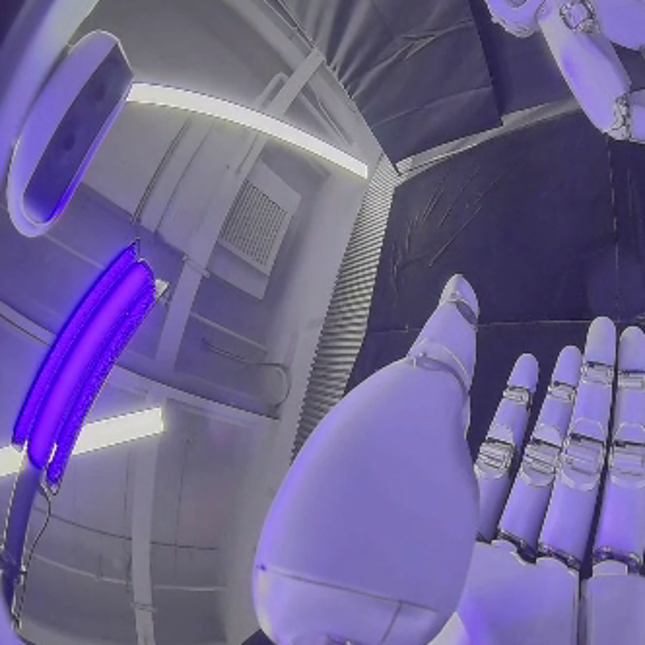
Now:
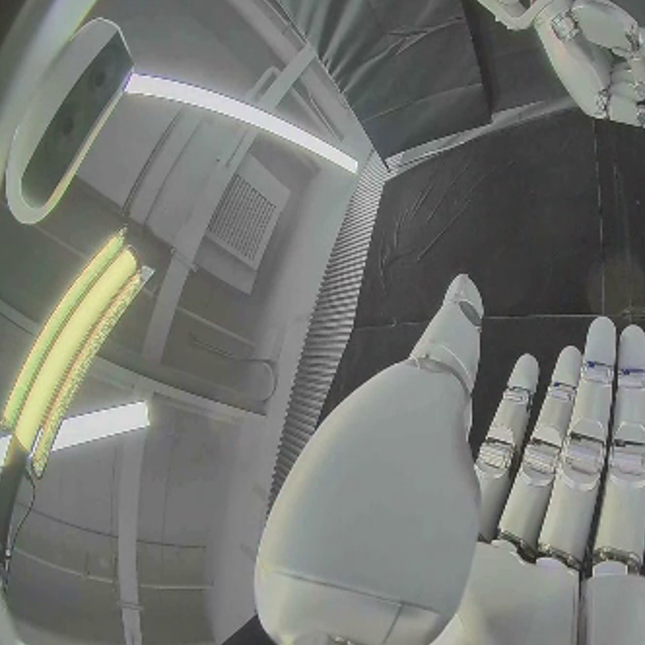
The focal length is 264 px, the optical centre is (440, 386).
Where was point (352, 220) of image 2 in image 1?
[363, 224]
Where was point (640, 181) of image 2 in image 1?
out of view
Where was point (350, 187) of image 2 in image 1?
[361, 191]
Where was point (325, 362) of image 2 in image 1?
[338, 366]
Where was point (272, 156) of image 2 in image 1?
[283, 162]
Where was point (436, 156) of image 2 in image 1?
[446, 160]
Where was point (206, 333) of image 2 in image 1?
[219, 338]
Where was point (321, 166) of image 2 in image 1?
[331, 170]
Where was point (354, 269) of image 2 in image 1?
[366, 273]
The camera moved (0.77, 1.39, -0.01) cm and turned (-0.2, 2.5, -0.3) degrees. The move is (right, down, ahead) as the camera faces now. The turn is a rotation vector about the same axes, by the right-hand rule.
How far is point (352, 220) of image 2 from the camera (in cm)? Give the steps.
Same point in image 1: (363, 224)
Lens distortion: too large to triangulate
Estimated depth ~ 160.5 cm
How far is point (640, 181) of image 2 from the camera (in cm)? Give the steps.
Same point in image 1: out of view, so can't triangulate
Estimated depth ~ 59.5 cm
